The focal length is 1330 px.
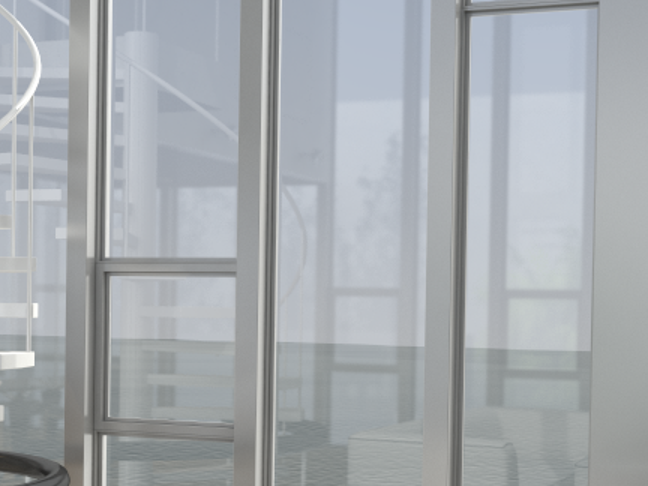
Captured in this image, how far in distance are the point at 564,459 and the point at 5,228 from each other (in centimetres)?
273

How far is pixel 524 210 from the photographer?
565 centimetres

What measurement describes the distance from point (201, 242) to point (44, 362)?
1050 mm

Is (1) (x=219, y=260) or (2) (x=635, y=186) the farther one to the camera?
(1) (x=219, y=260)

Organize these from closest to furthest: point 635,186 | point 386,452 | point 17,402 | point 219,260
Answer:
1. point 635,186
2. point 386,452
3. point 219,260
4. point 17,402

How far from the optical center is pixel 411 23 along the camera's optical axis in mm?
5910

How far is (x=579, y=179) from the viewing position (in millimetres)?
5563

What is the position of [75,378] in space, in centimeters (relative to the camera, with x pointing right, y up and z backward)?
(-118, -65, -639)

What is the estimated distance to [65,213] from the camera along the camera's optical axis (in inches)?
260

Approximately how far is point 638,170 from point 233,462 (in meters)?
2.29

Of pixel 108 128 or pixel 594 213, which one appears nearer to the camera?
pixel 594 213

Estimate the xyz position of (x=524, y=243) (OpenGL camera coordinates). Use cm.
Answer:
(85, 0, -565)

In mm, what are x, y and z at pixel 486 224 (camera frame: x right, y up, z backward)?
(701, 80, -5719)

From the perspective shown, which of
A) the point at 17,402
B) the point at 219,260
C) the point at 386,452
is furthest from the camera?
the point at 17,402

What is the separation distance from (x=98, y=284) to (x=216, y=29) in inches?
52.6

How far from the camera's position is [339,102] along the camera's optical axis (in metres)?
6.03

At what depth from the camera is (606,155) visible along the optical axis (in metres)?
5.41

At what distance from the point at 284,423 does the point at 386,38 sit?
70.5 inches

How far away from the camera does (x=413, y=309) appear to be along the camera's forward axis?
5834mm

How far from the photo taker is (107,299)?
21.2 ft

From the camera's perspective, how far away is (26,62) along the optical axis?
6.73 metres

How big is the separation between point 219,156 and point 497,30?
142 centimetres

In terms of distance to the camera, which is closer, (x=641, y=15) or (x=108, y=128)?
(x=641, y=15)
